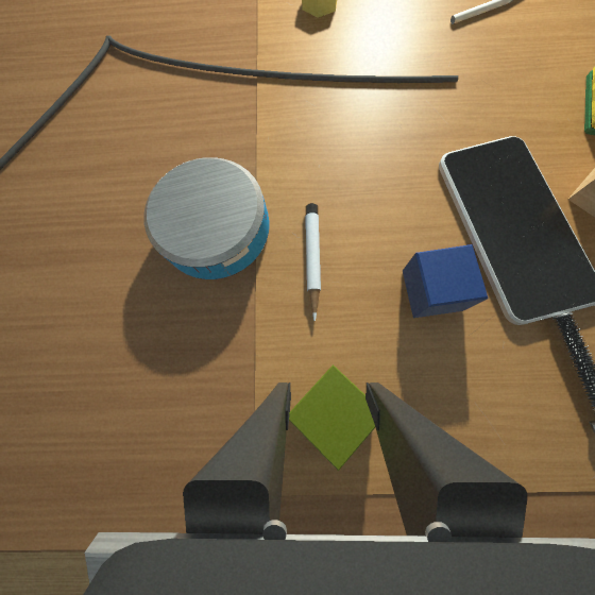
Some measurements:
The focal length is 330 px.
| depth reading for the bolt at (579,356) | 207 mm |
| distance between the bolt at (579,356) and the pen at (312,255) | 183 mm |
| depth of the pen at (312,255) | 237 mm |
| camera-nearest of the phone at (519,231) and the spot at (472,27) | The phone at (519,231) |
